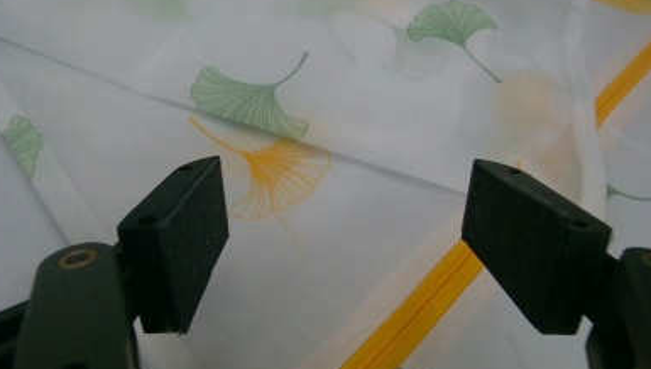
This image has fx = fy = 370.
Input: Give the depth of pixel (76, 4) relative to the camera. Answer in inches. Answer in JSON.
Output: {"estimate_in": 7.0}
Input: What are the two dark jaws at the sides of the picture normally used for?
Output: They are used to grip and hold objects.
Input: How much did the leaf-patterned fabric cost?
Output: I can't tell its price from the photo.
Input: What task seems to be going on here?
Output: Handling a piece of thin fabric
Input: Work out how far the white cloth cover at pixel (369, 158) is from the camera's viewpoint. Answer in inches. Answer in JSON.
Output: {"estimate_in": 6.1}
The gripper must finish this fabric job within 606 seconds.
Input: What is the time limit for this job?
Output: 606 seconds
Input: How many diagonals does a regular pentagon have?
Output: Five diagonals
